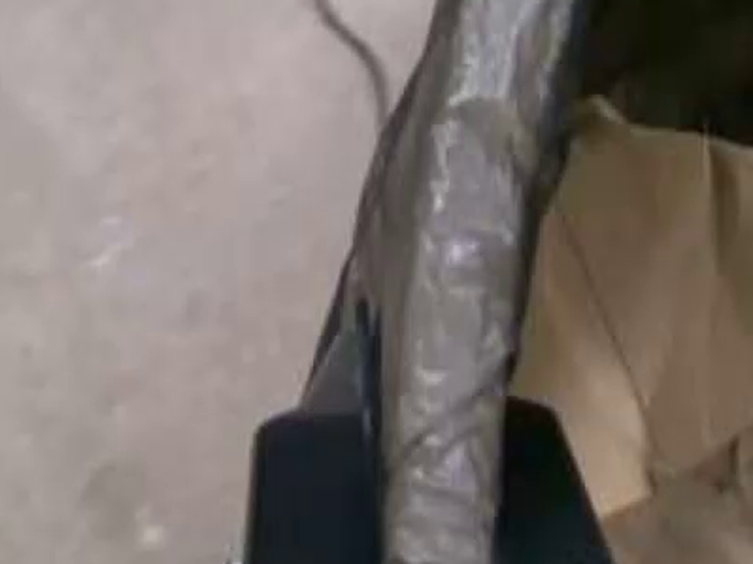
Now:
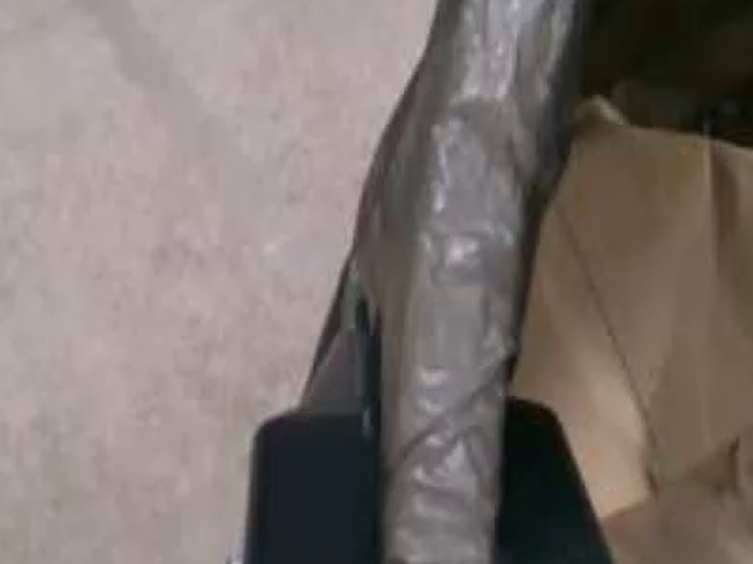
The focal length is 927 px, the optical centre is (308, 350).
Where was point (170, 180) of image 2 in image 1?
out of view
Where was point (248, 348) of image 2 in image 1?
[82, 372]
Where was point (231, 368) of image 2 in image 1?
[64, 397]
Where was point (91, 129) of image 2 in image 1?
out of view
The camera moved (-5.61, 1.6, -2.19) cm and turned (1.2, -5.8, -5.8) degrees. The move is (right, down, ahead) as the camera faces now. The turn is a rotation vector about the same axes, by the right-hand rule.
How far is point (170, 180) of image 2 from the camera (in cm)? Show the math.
Match in image 1: out of view, so can't triangulate
Estimated depth ≈ 90.8 cm
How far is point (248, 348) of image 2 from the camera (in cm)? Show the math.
Match in image 1: (82, 372)
Lens distortion: small
Corrected for the turn = (82, 372) rotated by (-1.2, 5.8, 5.8) degrees = (177, 373)
Disparity in x = 177 − 248 = -71 px
Pixels from centre = 177 − 308 = -131 px
Depth = (focal length × move right − pixels from centre × move ahead) / disparity = (927 × (-5.61) − (-131) × (-2.19)) / (-71) = (-5200.47 − 286.89) / (-71) = -5487.36 / (-71) = 77.3 cm
